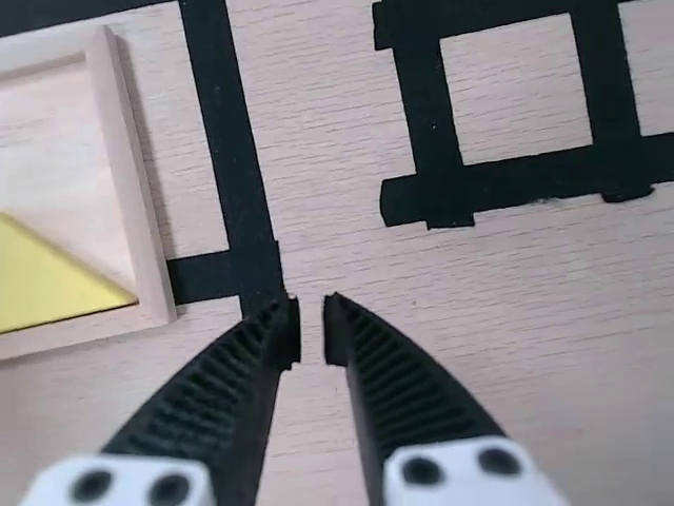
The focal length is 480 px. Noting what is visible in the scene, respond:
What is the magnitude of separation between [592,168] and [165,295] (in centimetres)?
17.3

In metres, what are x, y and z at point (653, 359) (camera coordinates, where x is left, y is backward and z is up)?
(-0.125, -0.186, -0.044)

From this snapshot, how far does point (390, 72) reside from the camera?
18.9 centimetres

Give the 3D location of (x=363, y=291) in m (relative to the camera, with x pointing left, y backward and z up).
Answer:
(-0.013, -0.190, -0.018)

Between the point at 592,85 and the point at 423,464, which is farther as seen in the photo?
the point at 592,85

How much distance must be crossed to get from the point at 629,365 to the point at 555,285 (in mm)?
42

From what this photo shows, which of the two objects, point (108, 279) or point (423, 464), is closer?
point (423, 464)

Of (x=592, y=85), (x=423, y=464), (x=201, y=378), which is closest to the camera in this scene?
(x=423, y=464)

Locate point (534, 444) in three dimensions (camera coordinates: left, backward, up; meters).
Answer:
(-0.080, -0.188, -0.077)

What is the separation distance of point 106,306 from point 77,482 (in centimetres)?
12.4

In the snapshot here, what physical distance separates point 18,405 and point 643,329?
0.25 meters

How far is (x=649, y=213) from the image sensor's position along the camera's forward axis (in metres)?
0.18

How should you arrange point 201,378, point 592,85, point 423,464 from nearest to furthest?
point 423,464
point 201,378
point 592,85

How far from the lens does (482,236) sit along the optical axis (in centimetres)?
18.8

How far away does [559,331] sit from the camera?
0.613ft

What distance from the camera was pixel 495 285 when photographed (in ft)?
0.62

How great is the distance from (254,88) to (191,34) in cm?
3.3

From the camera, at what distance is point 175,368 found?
195 millimetres

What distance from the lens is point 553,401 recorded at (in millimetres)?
187

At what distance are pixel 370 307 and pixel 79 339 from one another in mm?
115

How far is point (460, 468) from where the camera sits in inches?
2.97

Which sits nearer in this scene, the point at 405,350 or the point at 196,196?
the point at 405,350

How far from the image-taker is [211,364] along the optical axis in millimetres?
103
